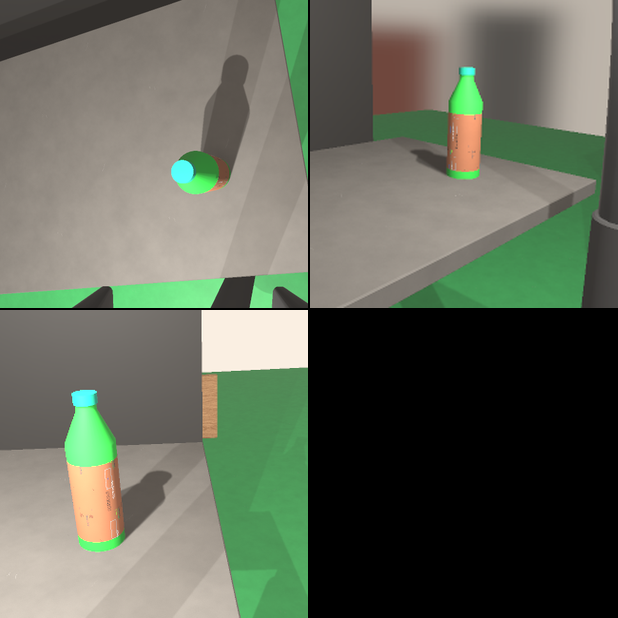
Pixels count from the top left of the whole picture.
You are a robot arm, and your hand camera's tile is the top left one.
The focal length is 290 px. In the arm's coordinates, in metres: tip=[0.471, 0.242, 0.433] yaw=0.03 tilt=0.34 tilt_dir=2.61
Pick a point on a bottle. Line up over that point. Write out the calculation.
Bottle: at (201, 172)
Spot straight below the gripper: (256, 204)
Gap right in the image ≈ -0.063 m
Gap up in the image ≈ 0.057 m
Image right, in the arm's axes = (cos(yaw), sin(yaw)) = (cos(0.03), sin(0.03)) = (1.000, 0.030)
Image up, in the arm's axes = (-sin(yaw), cos(yaw)) = (-0.030, 1.000)
Move = gap right * image right + gap up * image up = -0.063 * (1.000, 0.030) + 0.057 * (-0.030, 1.000) = (-0.065, 0.055) m
New position = tip + move = (0.471, 0.242) + (-0.065, 0.055) = (0.406, 0.297) m
Length of the move = sqrt((-0.065)^2 + 0.055^2) = 0.085 m
Already lined up (within 0.02 m)? 0.085 >= 0.02, so no
